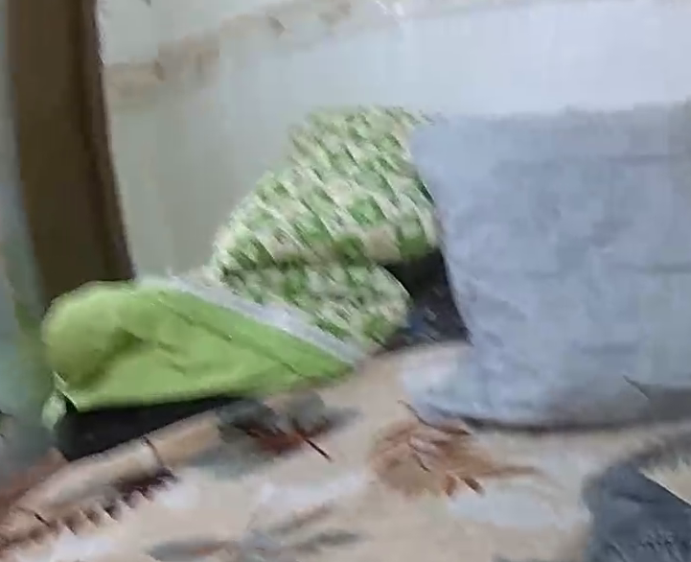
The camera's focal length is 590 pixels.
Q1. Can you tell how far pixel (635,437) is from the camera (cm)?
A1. The depth is 44.8 cm.

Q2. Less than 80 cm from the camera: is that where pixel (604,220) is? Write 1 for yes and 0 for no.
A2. 1

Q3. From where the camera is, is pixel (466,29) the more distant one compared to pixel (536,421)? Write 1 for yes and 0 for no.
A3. 1

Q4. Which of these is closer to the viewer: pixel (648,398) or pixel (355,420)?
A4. Looks like pixel (648,398).

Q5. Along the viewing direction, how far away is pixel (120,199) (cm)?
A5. About 119.3 cm.

